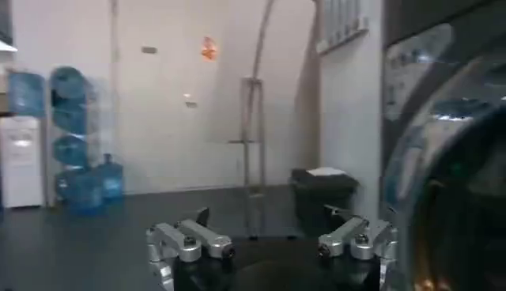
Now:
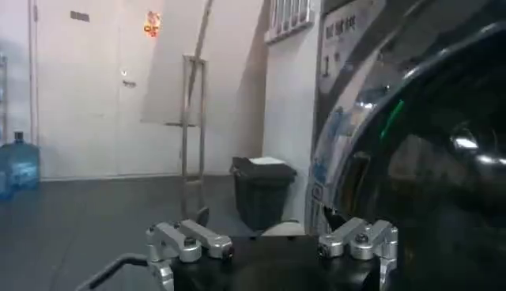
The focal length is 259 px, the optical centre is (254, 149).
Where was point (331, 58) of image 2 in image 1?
[396, 87]
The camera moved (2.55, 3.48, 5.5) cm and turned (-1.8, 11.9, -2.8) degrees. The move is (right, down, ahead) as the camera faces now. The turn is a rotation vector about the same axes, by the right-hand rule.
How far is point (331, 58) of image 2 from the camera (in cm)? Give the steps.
Match in image 1: (396, 87)
Lens distortion: small
Without the rotation = (396, 87) rotated by (1.8, -11.9, 2.8) degrees = (336, 89)
Shift in y = 89 - 58 = 31 px
Pixels from centre = 89 - 149 = -60 px
Depth = (focal length · move down - pixels from centre · move ahead) / shift = (259 · 3.48 - (-60) · 5.5) / 31 = (901.32 - (-330)) / 31 = 1231.32 / 31 = 39.7 cm
